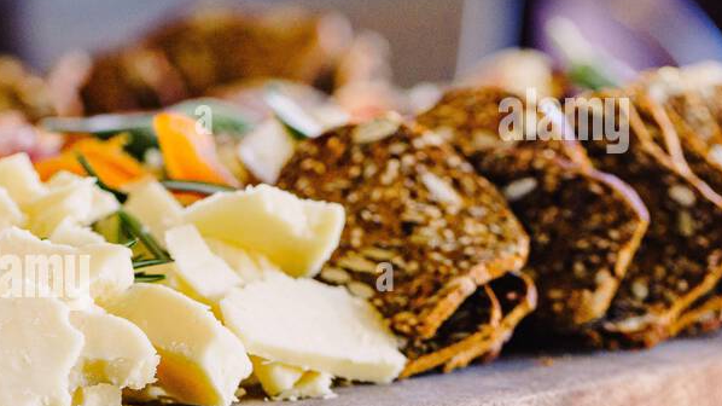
est. distance the seeded cracker at <668, 238> to the white cheese chunk at <17, 274>:
17.9 cm
depth at the seeded cracker at <668, 238>:
60.7 cm
